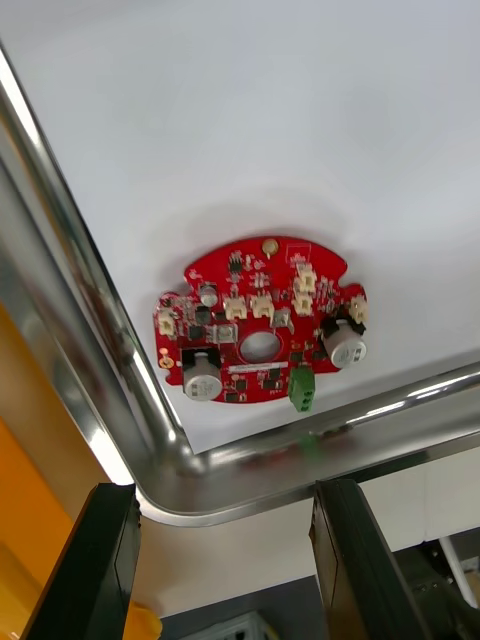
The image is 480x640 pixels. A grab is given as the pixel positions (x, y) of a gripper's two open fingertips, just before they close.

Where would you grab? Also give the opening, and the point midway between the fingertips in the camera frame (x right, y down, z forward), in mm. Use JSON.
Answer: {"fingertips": [[156, 396], [244, 331]], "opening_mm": 52, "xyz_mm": [-14, 24, 172]}

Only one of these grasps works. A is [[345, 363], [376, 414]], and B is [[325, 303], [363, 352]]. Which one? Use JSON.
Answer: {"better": "B", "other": "misses"}

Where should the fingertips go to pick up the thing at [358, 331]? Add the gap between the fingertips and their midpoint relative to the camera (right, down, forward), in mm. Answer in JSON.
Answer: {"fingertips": [[313, 302], [368, 357]], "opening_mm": 46, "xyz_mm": [49, 9, 172]}

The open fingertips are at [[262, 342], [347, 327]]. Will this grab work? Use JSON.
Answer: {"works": false, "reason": "misses"}

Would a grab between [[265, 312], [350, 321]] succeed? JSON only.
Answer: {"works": false, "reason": "misses"}

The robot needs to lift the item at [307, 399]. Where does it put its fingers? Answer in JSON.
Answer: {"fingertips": [[267, 387], [329, 382]]}

